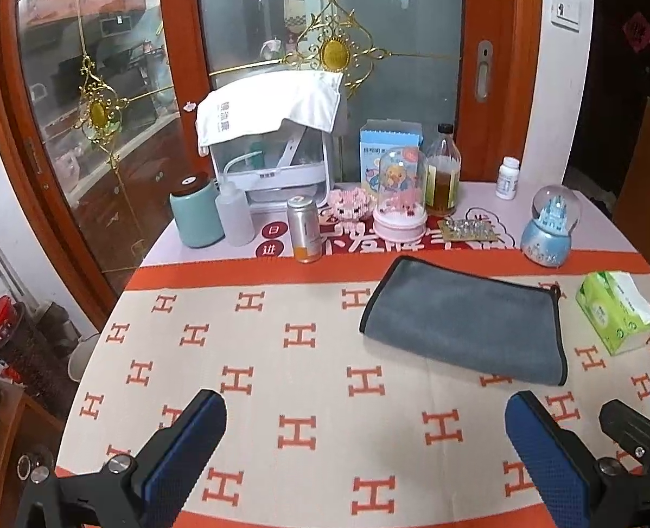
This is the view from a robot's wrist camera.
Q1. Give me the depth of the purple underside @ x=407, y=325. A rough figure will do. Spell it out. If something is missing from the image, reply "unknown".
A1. unknown

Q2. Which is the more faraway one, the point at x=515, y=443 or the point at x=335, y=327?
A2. The point at x=335, y=327

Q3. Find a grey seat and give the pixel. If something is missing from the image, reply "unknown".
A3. unknown

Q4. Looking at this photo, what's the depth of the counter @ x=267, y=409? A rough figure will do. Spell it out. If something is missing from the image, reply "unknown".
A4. Thirty-nine centimetres

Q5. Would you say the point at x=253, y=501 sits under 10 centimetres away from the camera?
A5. Nope

